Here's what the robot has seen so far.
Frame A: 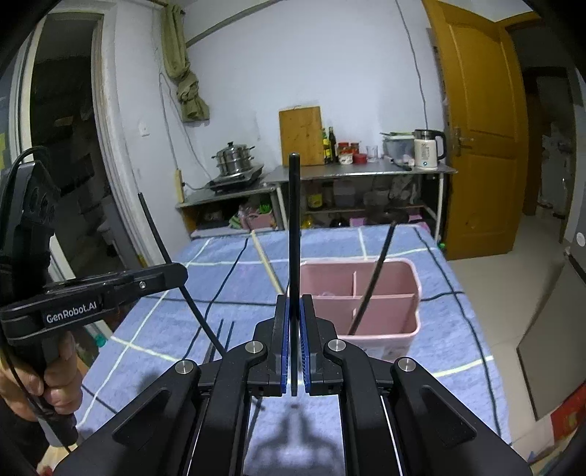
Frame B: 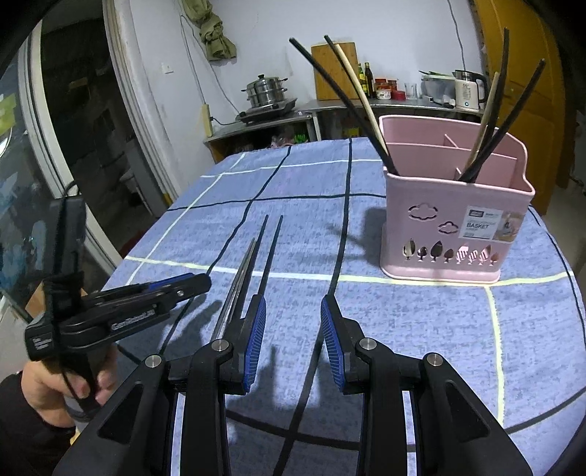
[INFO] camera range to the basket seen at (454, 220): 14.9 cm
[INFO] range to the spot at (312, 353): 17.4 cm
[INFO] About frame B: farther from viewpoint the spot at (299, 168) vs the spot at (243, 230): The spot at (299, 168)
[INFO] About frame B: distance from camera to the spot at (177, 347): 20.4 cm
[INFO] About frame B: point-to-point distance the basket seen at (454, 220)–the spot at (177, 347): 29.3 cm
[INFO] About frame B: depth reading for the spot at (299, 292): 22.7 cm
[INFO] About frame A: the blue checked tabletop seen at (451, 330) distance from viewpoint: 27.9 cm
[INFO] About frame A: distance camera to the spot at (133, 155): 102.8 cm
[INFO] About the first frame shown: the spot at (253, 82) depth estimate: 135.7 cm
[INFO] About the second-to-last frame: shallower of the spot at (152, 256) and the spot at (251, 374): The spot at (251, 374)
